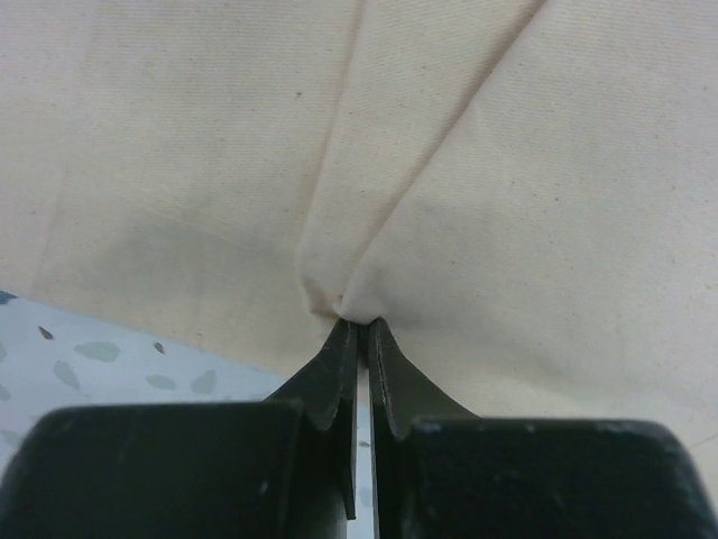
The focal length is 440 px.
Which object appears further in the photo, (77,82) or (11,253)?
(11,253)

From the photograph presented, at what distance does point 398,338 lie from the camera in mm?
150

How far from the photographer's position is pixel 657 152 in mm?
123

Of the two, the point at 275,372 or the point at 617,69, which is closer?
the point at 617,69

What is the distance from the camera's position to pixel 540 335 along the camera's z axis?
14.7cm

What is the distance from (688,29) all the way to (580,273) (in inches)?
2.69

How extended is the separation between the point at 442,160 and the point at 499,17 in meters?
0.038

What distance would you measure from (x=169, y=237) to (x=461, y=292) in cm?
9.5

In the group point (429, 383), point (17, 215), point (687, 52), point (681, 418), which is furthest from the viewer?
point (681, 418)

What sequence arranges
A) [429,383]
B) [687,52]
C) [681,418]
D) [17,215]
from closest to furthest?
[429,383] < [687,52] < [17,215] < [681,418]

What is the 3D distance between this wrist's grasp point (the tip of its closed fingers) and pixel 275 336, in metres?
0.033

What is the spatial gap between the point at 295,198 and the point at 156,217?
4.5cm

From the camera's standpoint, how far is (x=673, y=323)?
0.145 meters

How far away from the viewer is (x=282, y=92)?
12.0cm

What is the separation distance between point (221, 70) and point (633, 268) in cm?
13.5

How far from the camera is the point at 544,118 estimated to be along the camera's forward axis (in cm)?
12.0

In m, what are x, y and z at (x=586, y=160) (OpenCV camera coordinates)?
(0.062, -0.033, 0.125)

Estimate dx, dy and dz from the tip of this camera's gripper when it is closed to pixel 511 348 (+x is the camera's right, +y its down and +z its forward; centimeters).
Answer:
(5.0, 0.7, 0.1)

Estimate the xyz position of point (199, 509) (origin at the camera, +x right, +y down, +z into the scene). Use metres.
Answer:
(-0.011, 0.016, 0.029)

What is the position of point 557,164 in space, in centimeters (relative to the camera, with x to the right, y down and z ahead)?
(5.4, -3.2, 12.5)

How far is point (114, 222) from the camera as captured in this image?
138 millimetres

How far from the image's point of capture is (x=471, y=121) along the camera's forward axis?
0.398 feet

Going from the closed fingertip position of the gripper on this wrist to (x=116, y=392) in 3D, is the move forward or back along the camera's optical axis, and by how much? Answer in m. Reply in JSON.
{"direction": "forward", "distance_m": 0.027}

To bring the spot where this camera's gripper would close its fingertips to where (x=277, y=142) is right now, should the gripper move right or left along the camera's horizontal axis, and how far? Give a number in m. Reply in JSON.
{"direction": "left", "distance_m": 0.024}

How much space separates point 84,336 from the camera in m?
0.164

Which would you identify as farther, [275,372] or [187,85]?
[275,372]
